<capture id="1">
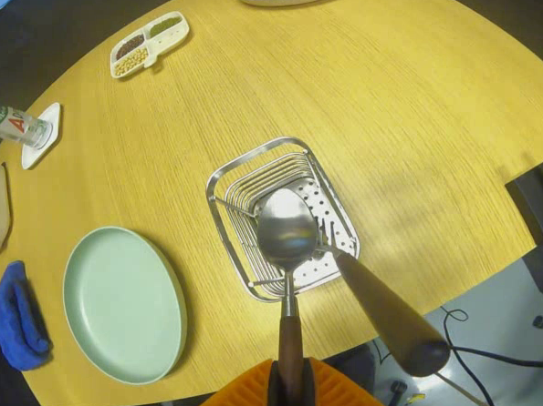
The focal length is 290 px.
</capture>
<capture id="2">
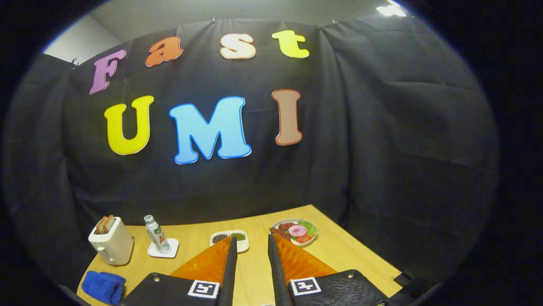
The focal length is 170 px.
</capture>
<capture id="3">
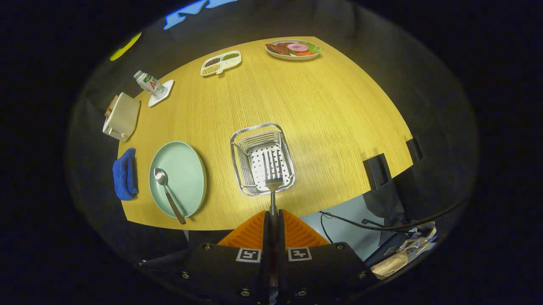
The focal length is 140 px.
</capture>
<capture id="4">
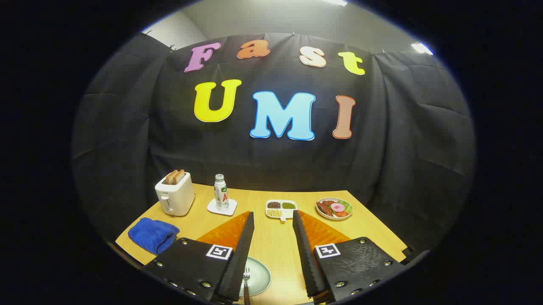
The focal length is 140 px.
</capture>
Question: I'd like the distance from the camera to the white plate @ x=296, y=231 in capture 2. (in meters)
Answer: about 0.620 metres

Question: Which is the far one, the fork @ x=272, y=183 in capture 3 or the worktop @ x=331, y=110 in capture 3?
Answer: the worktop

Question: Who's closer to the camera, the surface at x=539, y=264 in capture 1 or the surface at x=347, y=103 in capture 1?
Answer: the surface at x=347, y=103 in capture 1

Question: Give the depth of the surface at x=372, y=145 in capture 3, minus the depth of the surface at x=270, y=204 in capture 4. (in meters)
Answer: -0.383 metres

